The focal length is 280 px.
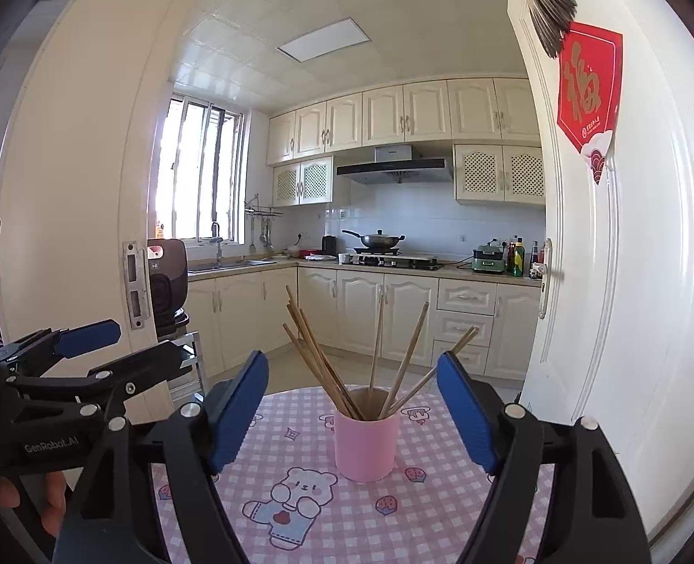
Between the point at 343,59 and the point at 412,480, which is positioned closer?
the point at 412,480

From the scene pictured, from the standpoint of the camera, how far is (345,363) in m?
2.183

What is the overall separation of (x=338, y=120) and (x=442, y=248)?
56.87 inches

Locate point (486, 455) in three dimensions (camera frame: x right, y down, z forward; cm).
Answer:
(4.1, 5.2, 6.4)

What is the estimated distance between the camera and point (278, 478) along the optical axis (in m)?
0.292

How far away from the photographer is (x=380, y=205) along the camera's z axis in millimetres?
2509

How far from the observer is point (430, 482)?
28.3cm

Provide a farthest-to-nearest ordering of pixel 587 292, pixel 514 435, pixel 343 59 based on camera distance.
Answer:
pixel 343 59
pixel 587 292
pixel 514 435

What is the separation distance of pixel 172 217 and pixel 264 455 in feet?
7.163

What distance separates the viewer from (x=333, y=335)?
232.4 cm

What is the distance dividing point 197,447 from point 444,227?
240.4 centimetres

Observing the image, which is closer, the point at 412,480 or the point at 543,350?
the point at 412,480

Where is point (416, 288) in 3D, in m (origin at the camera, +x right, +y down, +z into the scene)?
(0.482, 0.046, 1.907)

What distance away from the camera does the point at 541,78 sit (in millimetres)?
535

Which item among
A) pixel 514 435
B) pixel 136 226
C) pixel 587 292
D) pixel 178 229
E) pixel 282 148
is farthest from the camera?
pixel 282 148

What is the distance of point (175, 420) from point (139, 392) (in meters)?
0.040

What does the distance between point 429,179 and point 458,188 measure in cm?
33.2

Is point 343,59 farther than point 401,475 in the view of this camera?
Yes

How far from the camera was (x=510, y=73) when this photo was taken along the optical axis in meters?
1.392

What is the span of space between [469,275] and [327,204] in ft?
5.071

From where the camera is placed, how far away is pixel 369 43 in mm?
1361

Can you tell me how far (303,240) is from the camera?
117.94 inches

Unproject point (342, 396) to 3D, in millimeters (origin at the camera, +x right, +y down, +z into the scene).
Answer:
(-6, 140, 325)
